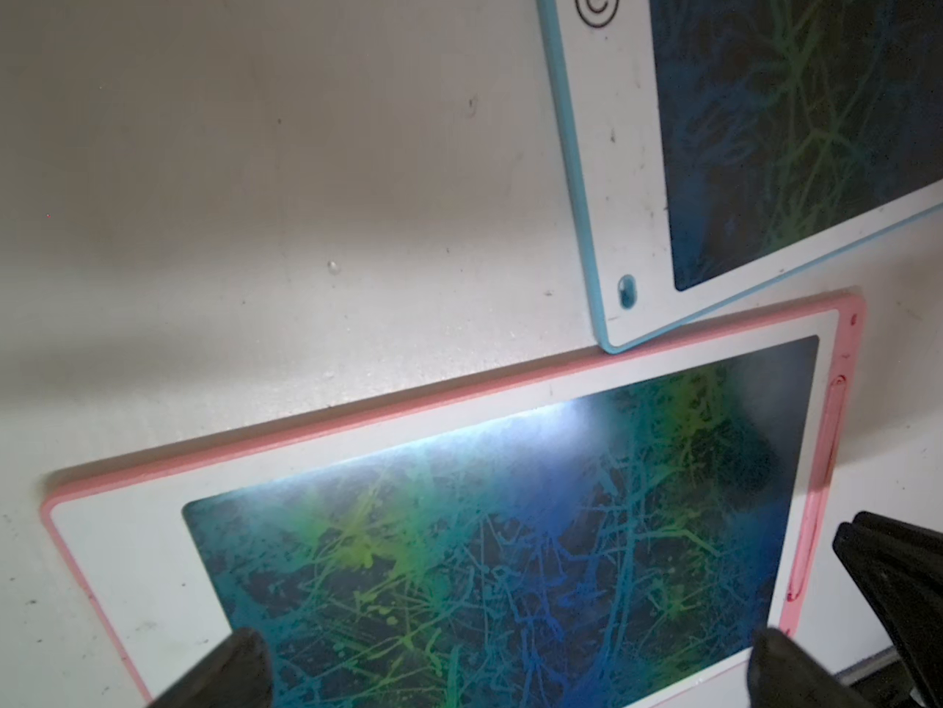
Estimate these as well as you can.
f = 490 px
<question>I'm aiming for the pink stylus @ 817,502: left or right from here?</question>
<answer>Right</answer>
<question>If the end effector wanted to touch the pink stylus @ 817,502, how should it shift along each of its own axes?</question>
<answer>Right: 0.155 meters, down: 0.077 meters, forward: 0.131 meters</answer>
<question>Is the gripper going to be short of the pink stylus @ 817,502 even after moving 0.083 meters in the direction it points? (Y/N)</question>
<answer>Y</answer>
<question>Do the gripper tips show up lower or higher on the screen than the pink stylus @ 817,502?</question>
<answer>Lower</answer>
